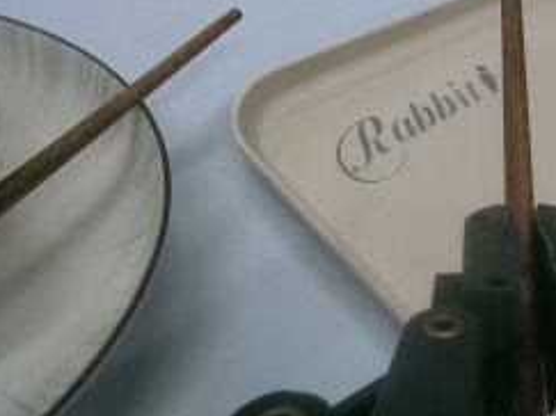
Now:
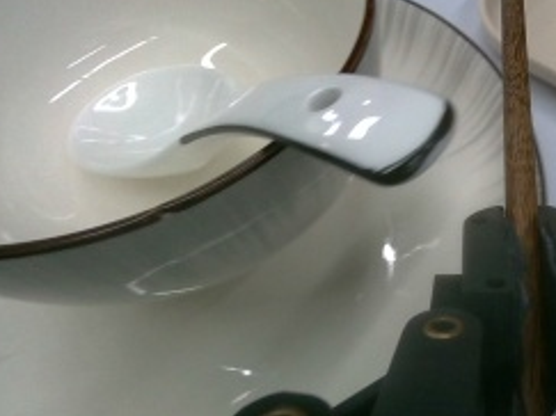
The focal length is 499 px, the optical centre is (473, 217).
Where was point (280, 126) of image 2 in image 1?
out of view
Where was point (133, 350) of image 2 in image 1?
out of view
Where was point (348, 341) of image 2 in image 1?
out of view
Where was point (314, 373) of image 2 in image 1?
out of view
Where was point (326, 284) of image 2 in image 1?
out of view
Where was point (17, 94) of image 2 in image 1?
out of view
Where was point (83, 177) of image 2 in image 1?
out of view
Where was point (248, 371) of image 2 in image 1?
out of view
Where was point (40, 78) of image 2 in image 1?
out of view
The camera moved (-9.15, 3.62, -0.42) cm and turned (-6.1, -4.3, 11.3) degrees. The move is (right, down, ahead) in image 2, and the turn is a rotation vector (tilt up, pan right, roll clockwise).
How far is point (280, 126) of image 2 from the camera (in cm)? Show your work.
Match in image 1: out of view, so can't triangulate
Depth ≈ 7.8 cm
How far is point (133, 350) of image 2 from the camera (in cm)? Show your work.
Match in image 1: out of view, so can't triangulate
Depth ≈ 13.3 cm
